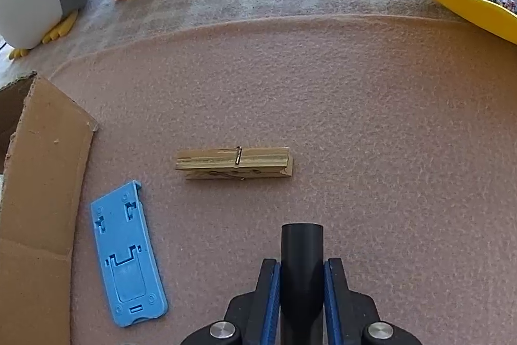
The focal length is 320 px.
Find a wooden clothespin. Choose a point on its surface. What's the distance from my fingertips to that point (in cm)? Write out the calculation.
Where the fingertips would meet: pixel (303, 274), depth ≈ 12.9 cm
Wooden clothespin: pixel (235, 165), depth ≈ 15.4 cm
Ahead = object depth − fingertip depth = 15.4 − 12.9 = 2.5 cm
Right of the fingertips ≈ -3.3 cm
Down from the fingertips ≈ -4.6 cm
Total distance = √(ahead² + right² + down²) = √(2.5² + (-3.3)² + (-4.6)²) = 6.2 cm
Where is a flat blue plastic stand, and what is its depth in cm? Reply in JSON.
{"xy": [128, 256], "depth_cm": 15.4}
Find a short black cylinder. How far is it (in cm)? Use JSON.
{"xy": [302, 240], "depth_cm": 11.3}
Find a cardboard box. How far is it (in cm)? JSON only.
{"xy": [39, 188], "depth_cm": 13.8}
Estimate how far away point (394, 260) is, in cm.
13.8
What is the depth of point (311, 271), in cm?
11.1
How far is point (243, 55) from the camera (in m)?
0.195
